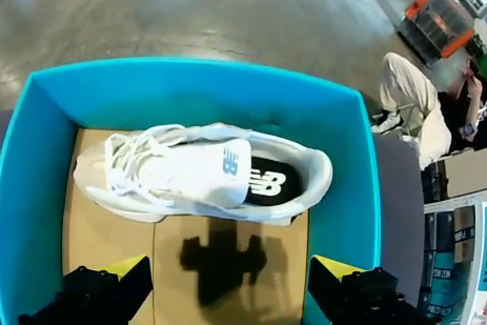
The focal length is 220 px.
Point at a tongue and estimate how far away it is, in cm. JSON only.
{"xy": [208, 173], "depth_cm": 19.4}
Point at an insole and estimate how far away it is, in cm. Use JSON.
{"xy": [276, 185], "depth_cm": 25.6}
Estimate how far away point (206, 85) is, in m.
0.201
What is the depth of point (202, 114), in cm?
24.9
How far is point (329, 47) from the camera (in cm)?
149.1
